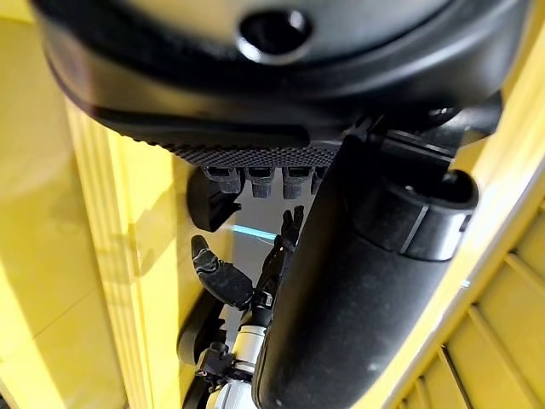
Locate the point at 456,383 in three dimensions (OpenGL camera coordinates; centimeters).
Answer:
(54.2, -52.5, -80.1)

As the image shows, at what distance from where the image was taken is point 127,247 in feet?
1.187

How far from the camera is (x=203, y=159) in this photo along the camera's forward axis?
0.312 ft

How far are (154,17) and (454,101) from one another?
0.056m

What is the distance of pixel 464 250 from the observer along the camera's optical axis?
278mm

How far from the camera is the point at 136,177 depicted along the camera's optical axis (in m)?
0.323

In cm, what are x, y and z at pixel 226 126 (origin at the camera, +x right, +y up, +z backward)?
(-1.4, 2.1, -6.1)

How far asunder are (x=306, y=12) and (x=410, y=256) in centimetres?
5.3

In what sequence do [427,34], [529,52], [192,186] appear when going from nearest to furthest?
[427,34]
[529,52]
[192,186]

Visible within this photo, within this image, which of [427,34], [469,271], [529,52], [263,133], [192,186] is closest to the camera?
[427,34]

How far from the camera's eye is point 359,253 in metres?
0.062

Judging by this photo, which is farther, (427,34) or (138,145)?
(138,145)

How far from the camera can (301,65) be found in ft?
0.152

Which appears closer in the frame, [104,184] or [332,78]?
[332,78]

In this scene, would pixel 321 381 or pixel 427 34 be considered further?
pixel 321 381

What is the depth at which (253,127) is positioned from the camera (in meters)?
0.061

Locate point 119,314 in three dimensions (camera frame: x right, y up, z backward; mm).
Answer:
(-279, -170, -440)

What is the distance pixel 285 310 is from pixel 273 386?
35 millimetres

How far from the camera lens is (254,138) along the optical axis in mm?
67

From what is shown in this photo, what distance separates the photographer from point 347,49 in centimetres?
4.3

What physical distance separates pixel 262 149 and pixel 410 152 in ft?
0.152

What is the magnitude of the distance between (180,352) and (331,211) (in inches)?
25.67

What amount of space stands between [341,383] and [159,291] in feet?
1.439
